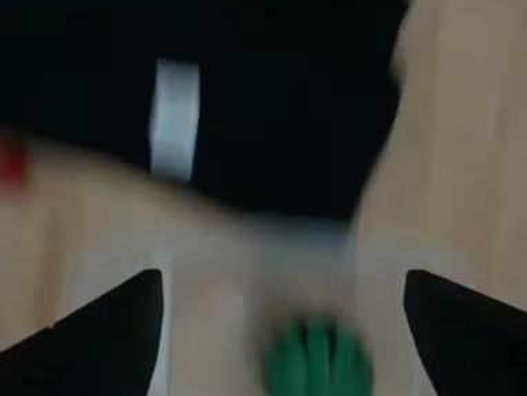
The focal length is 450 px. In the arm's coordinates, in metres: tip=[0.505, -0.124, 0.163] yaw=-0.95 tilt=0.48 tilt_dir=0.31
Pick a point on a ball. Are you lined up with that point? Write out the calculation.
Ball: at (316, 369)
Spot straight below the gripper: (221, 278)
Error right in the image ~ 0.042 m
Error up in the image ~ -0.043 m
Image right, in the arm's axes = (cos(yaw), sin(yaw)) = (cos(-0.95), sin(-0.95)) = (0.582, -0.813)
Image up, in the arm's axes = (-sin(yaw), cos(yaw)) = (0.813, 0.582)
Move = error right * image right + error up * image up = 0.042 * (0.582, -0.813) + (-0.043) * (0.813, 0.582) = (-0.011, -0.059) m
Goal = tip + move = (0.505, -0.124) + (-0.011, -0.059) = (0.494, -0.183) m
Distance to move = sqrt((-0.011)**2 + (-0.059)**2) = 0.060 m
Lined up (within 0.02 m)? 0.060 >= 0.02, so no
